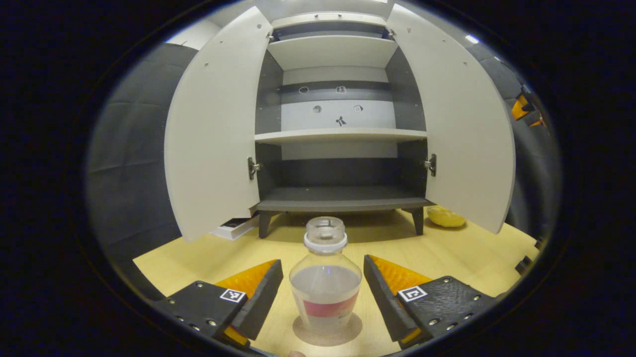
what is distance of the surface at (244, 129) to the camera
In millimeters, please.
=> 335 millimeters
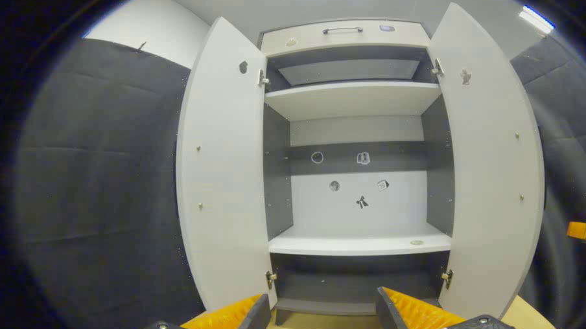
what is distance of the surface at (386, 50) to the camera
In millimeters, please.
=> 494 millimeters
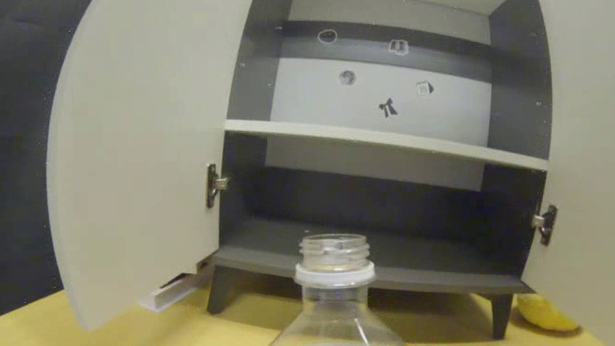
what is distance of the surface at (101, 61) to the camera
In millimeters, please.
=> 170 millimeters
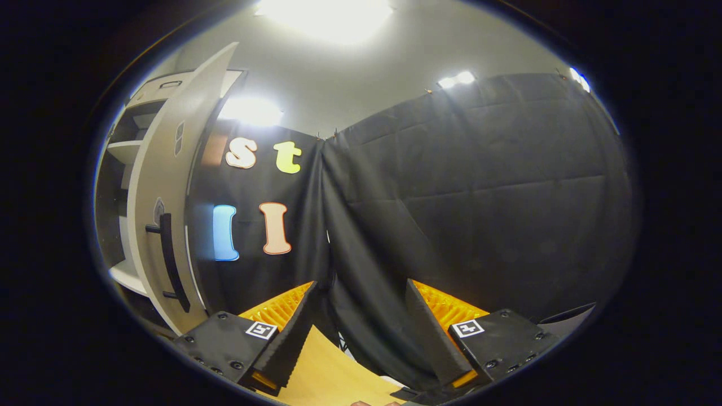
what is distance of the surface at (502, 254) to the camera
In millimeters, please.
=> 445 millimeters
